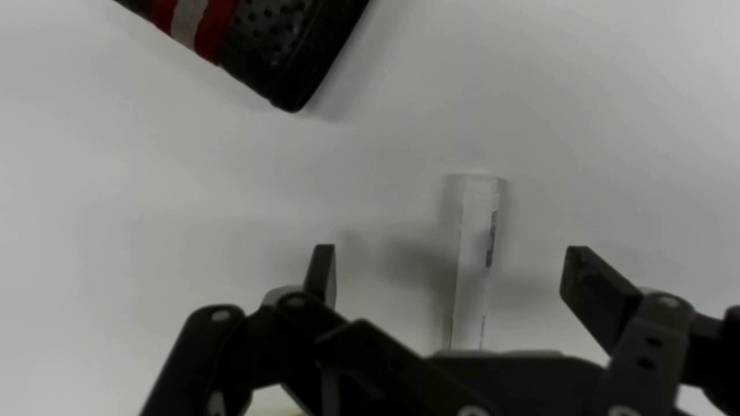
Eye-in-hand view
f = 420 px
### Depth comparison between the spot at pixel [374, 30] and the spot at pixel [540, 285]: which is farther? Use a full sentence.
Of the spot at pixel [374, 30] and the spot at pixel [540, 285], the camera is farther from the spot at pixel [540, 285].

### The spot at pixel [709, 34] vs the spot at pixel [128, 263]: is the first one nearer the camera? Reply YES or NO.
YES.

### Tell me how far into the scene the marker at [475, 260] sits, measured from the camera. Use a full sentence.
The image puts the marker at [475, 260] at a depth of 0.197 m.

### Tell me how far into the scene the spot at pixel [558, 211] sits, measured from the camera. Use a full sentence.
By my estimate, the spot at pixel [558, 211] is 0.189 m from the camera.

### The spot at pixel [265, 285] closer than the spot at pixel [353, 42]? Reply YES or NO.
NO.

